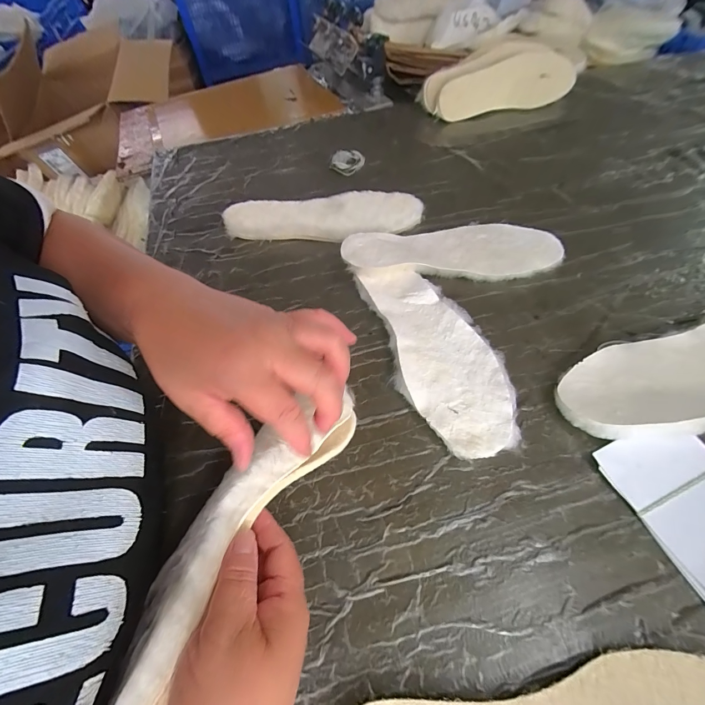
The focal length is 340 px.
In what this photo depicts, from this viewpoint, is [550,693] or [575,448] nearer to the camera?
[550,693]

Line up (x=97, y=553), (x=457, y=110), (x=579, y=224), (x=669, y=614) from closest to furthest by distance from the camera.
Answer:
(x=97, y=553) → (x=669, y=614) → (x=579, y=224) → (x=457, y=110)

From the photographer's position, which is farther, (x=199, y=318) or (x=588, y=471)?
(x=588, y=471)

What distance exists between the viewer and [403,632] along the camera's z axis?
0.236m

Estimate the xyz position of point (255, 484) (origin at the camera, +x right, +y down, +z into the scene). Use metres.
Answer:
(-0.067, 0.090, 0.231)

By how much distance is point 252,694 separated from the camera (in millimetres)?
148

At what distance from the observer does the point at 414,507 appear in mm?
283

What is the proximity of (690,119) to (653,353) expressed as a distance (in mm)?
567

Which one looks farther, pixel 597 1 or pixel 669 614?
pixel 597 1

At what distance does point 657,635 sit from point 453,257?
0.374 meters

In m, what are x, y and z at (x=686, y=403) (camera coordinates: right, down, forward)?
(0.289, 0.044, 0.292)

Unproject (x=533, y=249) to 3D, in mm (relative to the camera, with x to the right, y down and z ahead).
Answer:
(229, -131, 429)

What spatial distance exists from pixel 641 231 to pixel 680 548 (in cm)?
39.3

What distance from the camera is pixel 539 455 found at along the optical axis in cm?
30.1

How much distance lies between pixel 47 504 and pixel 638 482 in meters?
0.400

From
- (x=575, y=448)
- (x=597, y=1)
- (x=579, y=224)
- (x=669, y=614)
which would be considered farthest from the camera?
(x=597, y=1)

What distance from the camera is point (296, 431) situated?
0.205 meters

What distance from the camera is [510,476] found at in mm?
293

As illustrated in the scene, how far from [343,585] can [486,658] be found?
104mm

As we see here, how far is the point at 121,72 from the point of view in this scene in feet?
3.602

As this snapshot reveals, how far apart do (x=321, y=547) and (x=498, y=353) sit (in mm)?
242

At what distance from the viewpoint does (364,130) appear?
2.095ft

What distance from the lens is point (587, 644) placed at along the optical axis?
0.227 metres
